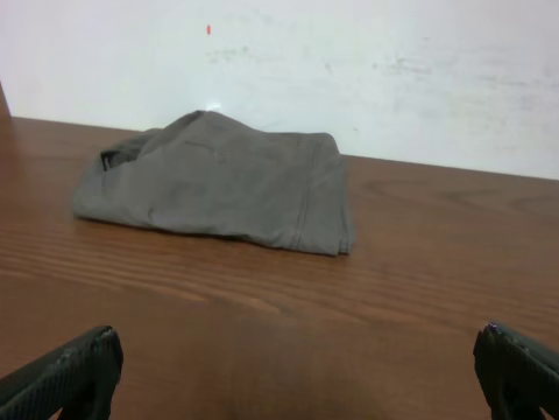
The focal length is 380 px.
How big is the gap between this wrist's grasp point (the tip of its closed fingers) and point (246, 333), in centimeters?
21.8

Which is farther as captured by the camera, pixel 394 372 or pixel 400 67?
pixel 400 67

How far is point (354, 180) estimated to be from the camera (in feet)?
1.739

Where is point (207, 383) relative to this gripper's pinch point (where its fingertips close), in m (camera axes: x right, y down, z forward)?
(-0.054, 0.086, 0.169)

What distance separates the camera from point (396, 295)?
1.129ft

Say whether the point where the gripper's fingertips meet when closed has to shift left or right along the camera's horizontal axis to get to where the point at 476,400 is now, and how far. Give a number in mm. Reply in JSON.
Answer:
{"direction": "right", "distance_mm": 136}

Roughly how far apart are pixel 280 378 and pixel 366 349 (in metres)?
0.072

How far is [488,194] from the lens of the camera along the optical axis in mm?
520

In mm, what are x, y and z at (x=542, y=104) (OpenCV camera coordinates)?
(374, -151, 516)

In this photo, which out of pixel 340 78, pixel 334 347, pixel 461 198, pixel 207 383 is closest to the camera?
pixel 207 383

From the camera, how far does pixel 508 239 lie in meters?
0.428

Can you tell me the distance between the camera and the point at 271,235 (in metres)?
0.381

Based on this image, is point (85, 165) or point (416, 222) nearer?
point (416, 222)

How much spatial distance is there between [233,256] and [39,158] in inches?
13.58

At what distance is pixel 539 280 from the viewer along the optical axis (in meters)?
0.369

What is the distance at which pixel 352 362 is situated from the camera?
0.282 m

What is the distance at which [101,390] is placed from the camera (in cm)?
8.9

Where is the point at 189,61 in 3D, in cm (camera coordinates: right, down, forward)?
(-13.1, -21.7, 55.8)

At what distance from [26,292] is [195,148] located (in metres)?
0.236

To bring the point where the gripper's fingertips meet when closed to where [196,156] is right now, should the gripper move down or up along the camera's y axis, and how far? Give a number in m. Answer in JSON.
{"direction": "up", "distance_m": 0.098}

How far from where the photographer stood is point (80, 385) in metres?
0.081

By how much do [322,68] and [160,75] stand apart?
9.55 inches

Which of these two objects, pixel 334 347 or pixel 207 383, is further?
pixel 334 347

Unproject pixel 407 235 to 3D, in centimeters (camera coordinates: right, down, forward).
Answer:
(14.5, 2.8, 42.4)

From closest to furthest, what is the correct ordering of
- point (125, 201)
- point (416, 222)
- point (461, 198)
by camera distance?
point (125, 201) < point (416, 222) < point (461, 198)

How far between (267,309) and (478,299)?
19.8cm

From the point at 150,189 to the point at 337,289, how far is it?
21.6cm
